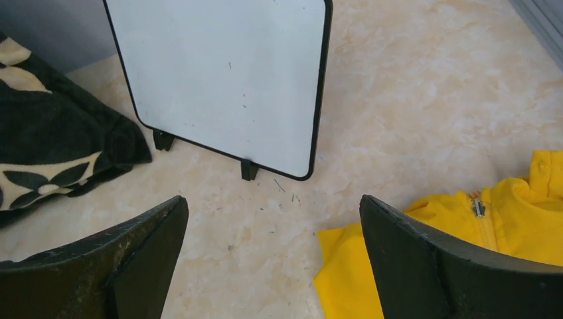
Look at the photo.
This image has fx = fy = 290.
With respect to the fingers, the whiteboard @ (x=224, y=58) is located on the left.
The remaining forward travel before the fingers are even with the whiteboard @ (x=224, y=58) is 20.8 cm.
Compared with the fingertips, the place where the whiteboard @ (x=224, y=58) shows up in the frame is higher.
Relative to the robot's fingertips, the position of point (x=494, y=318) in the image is lower.
